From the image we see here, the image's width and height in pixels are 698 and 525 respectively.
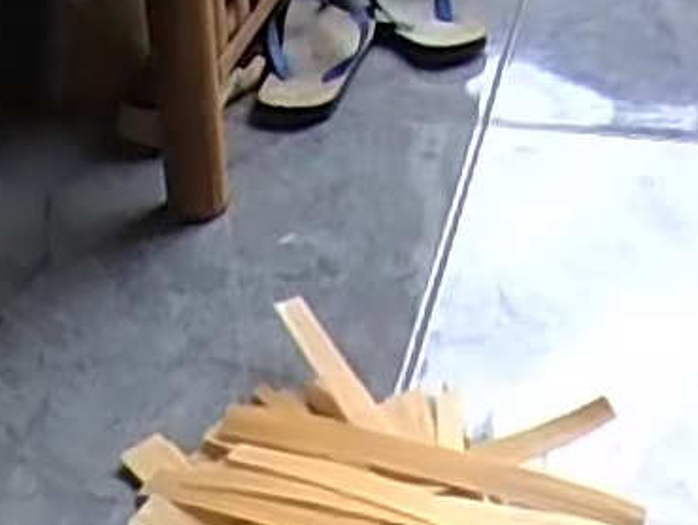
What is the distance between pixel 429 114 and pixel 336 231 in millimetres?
212

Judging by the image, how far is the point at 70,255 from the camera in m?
1.061

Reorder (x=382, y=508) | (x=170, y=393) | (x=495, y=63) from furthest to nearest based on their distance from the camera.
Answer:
1. (x=495, y=63)
2. (x=170, y=393)
3. (x=382, y=508)

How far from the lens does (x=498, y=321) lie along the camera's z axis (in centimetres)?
98.1

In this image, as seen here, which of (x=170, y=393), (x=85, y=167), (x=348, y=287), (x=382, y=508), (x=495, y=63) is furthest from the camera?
(x=495, y=63)

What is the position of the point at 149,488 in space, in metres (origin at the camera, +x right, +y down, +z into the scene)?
(-0.127, 0.144, 0.835)

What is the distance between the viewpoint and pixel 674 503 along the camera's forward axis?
83.4 cm

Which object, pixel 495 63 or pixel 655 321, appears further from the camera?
pixel 495 63

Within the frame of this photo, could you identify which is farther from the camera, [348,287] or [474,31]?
[474,31]

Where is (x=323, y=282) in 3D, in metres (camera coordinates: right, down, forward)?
(-0.020, 0.015, 1.022)

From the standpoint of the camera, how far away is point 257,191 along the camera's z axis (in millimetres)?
1145

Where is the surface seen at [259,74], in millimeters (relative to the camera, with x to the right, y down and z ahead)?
(-87, -183, 1270)

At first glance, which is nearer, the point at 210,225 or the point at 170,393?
the point at 170,393

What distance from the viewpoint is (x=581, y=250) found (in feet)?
3.540

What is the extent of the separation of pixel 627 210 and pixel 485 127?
0.563 ft

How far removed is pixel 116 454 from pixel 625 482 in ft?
1.075

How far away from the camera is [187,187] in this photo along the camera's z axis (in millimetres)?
1115

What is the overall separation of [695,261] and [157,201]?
0.446 metres

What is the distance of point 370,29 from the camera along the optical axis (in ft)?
4.423

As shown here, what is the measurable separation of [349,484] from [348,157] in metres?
0.455

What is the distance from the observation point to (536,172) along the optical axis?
116.6 cm

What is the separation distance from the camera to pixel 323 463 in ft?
2.704

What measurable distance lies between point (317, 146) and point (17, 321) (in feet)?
1.161
